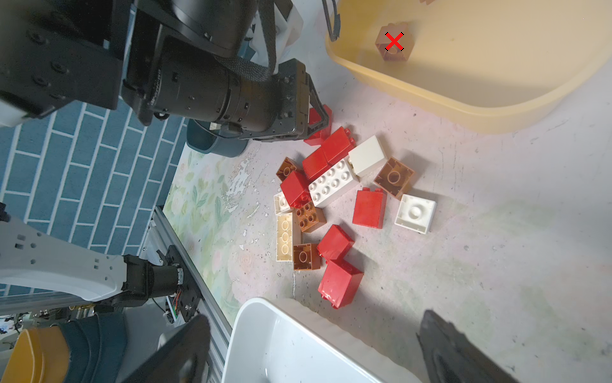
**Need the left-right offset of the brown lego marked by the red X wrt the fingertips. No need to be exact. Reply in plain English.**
0.10 m right.

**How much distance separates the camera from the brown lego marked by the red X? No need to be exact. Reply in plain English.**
Roughly 0.24 m.

